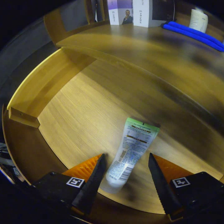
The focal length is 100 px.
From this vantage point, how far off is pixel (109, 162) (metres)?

0.149 m or so.

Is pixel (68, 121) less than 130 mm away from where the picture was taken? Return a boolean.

false

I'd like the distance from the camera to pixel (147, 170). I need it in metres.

Roughly 0.130 m from the viewpoint.

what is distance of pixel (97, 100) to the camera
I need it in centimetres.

It's about 19.8 cm away.

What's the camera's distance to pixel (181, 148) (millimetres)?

129 mm or so.

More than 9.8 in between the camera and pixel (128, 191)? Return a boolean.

false

